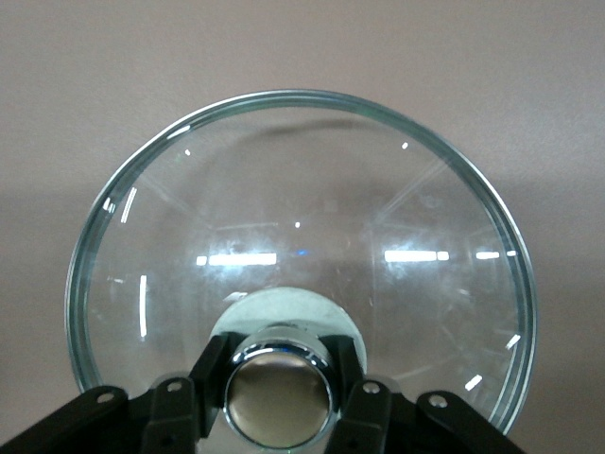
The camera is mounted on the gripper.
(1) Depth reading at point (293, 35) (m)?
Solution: That's 0.227 meters.
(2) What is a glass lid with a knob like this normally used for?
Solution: Covering a pot or pan.
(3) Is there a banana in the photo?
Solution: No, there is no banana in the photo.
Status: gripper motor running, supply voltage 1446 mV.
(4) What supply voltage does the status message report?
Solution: 1446 mV
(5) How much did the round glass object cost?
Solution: I can't tell its price from the photo.
